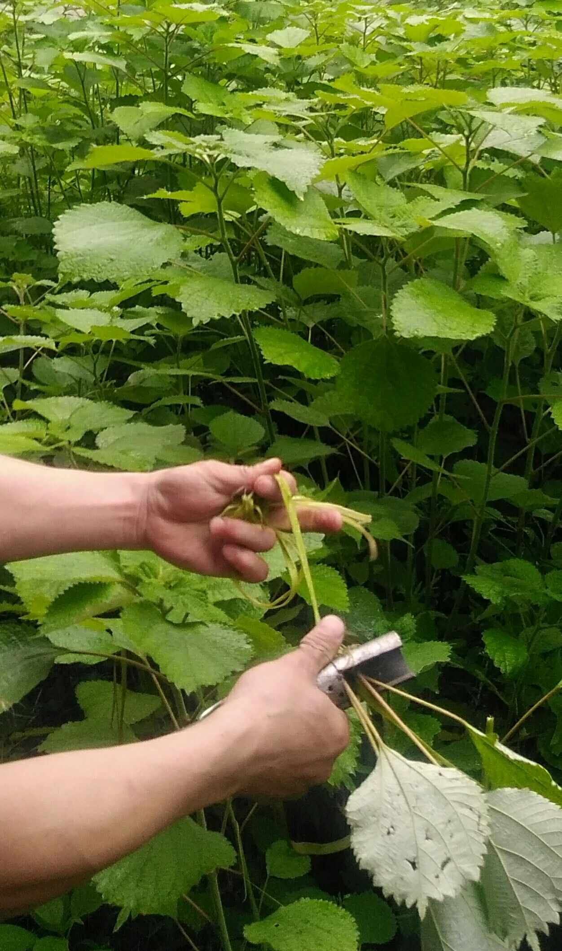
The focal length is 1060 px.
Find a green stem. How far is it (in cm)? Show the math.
Position in the image: (487, 483)
Endpoints: (453, 620), (510, 337)
Size in the image = √((510 - 453)² + (620 - 337)²) = 289 px
Physical size ≈ 28.9 cm
Depth = focal length × physical size / size in the image = 1060 × 28.9 / 289 = 106.0 cm
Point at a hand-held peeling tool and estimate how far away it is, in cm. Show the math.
Position in the image: (355, 665)
Endpoints: (199, 718), (402, 655)
Size in the image = √((402 - 199)² + (718 - 655)²) = 213 px
Physical size ≈ 14.0 cm
Depth = focal length × physical size / size in the image = 1060 × 14.0 / 213 = 69.7 cm
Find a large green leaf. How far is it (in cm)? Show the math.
Position in the image: (419, 828)
Endpoints: (380, 750), (453, 895)
Size in the image = √((453 - 380)² + (895 - 750)²) = 162 px
Physical size ≈ 9.4 cm
Depth = focal length × physical size / size in the image = 1060 × 9.4 / 162 = 61.5 cm
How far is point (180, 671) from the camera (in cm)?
67.9
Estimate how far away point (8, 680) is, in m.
0.760
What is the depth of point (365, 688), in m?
0.696
